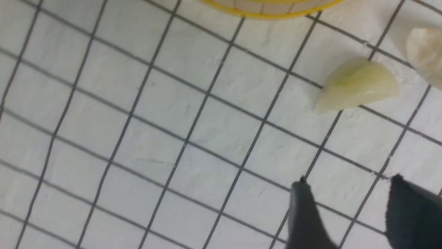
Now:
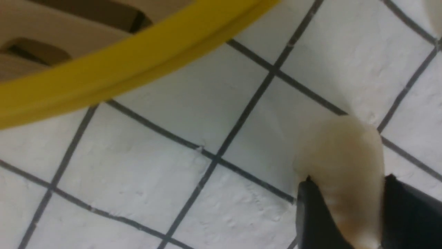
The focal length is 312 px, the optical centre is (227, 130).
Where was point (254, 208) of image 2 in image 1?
[402, 81]
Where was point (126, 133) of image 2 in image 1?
[329, 41]
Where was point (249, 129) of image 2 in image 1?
[397, 33]
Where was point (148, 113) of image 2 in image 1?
[340, 29]
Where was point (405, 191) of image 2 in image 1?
on the gripper
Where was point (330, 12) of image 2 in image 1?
out of view
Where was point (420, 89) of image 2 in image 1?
out of view
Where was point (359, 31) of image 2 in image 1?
out of view
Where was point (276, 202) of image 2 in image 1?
[415, 77]
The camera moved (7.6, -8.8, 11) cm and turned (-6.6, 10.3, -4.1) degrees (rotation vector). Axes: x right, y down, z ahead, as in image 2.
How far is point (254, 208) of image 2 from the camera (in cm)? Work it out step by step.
Same point in image 1: (402, 81)
Lens distortion: small
With the camera's turn undone = (402, 81) rotated by (6.6, -10.3, 4.1) degrees = (341, 59)
Disparity in y = 59 - 208 = -149 px
Pixels from centre = 59 - 130 = -71 px
Depth = (focal length * move down - pixels from centre * move ahead) / disparity = (312 * (-8.8) - (-71) * 11) / (-149) = (-2745.6 - (-781)) / (-149) = -1964.6 / (-149) = 13.2 cm
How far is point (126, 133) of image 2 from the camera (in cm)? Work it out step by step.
Same point in image 1: (329, 41)
Lens distortion: small
With the camera's turn undone = (329, 41) rotated by (6.6, -10.3, 4.1) degrees = (280, 11)
Disparity in x = 280 - 126 = 154 px
Pixels from centre = 280 - 227 = 53 px
Depth = (focal length * move right - pixels from centre * move ahead) / disparity = (312 * 7.6 - 53 * 11) / 154 = (2371.2 - 583) / 154 = 1788.2 / 154 = 11.6 cm
